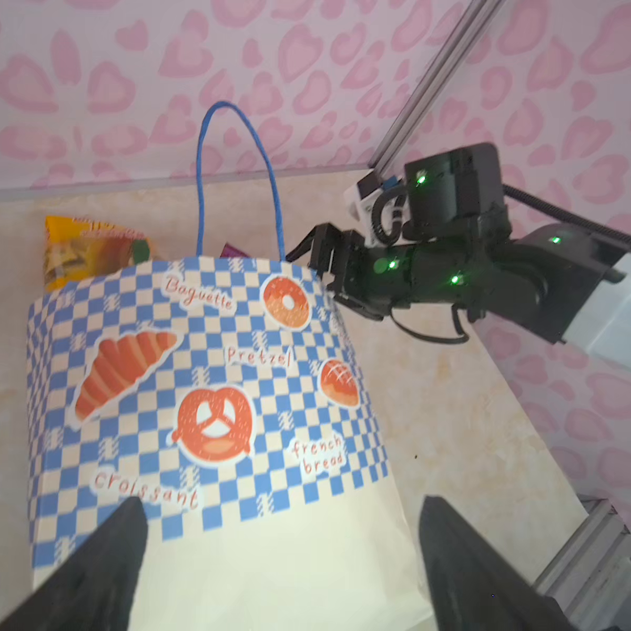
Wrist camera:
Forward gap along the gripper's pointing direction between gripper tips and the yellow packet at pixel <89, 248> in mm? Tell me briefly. Around 327 mm forward.
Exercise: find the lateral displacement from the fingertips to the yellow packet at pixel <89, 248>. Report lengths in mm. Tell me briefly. Around 210 mm to the left.
